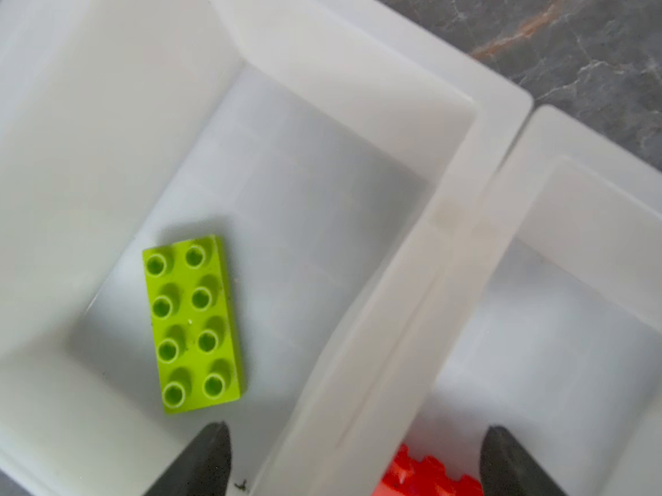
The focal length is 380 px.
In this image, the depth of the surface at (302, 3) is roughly 9.7 centimeters.
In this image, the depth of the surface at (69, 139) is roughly 12.0 centimeters.
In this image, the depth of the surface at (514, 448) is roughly 8.1 centimeters.
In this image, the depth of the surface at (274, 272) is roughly 16.9 centimeters.
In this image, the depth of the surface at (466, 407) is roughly 16.0 centimeters.
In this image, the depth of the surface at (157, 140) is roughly 15.2 centimeters.
